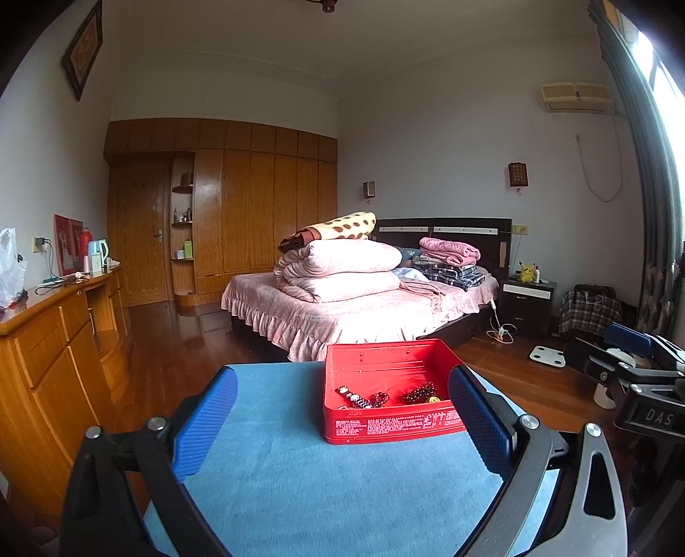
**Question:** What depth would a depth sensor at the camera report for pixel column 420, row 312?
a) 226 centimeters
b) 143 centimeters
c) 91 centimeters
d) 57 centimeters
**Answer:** b

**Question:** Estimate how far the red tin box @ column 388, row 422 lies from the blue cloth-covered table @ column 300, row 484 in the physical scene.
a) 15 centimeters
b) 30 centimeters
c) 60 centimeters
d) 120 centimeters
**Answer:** a

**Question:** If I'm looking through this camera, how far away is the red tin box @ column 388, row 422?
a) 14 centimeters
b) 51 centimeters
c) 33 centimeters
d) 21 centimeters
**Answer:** c

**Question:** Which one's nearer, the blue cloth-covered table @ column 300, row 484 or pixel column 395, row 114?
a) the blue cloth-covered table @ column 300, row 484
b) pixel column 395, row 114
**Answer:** a

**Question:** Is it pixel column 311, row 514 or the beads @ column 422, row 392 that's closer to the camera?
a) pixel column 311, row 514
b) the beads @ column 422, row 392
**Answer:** a

